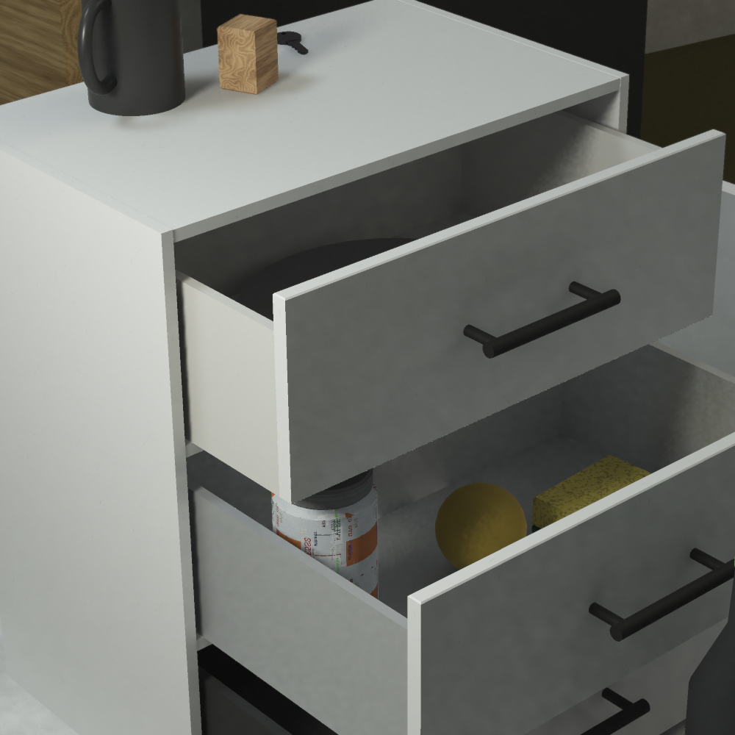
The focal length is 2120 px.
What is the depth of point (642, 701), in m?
1.542
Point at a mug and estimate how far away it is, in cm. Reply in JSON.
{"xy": [131, 56], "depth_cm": 148.9}
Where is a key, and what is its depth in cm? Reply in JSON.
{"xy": [292, 41], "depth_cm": 164.0}
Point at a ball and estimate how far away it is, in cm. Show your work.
Position in the image: (478, 522)
Opposite edges: (437, 540), (516, 500)
Span in the image = √((516 - 437)² + (540 - 500)²) = 89 px
True span ≈ 6.3 cm
Distance = focal length × true span / span in the image = 2120 × 6.3 / 89 = 150.1 cm
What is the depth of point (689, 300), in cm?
154.2
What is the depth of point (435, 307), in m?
1.361
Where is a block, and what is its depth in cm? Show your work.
Position in the image: (248, 54)
Opposite edges: (246, 14), (249, 92)
Span in the image = √((249 - 246)² + (92 - 14)²) = 78 px
True span ≈ 5.7 cm
Distance = focal length × true span / span in the image = 2120 × 5.7 / 78 = 154.9 cm
